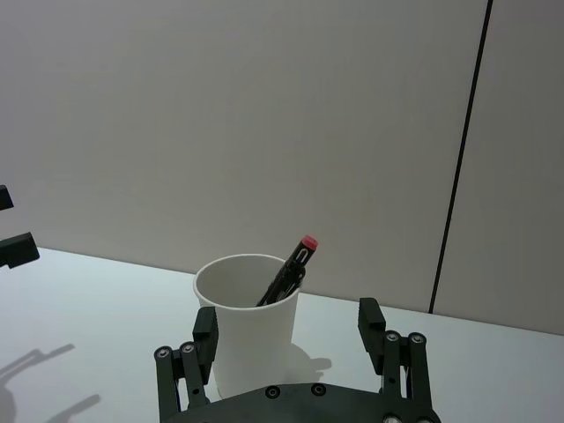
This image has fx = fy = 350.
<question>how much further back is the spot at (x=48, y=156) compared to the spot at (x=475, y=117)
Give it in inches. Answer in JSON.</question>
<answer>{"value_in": 6.7}</answer>
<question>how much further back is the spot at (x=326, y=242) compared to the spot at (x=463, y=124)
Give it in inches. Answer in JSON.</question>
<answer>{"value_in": 3.5}</answer>
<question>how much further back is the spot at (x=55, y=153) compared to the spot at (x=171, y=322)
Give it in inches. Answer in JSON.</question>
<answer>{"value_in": 4.0}</answer>
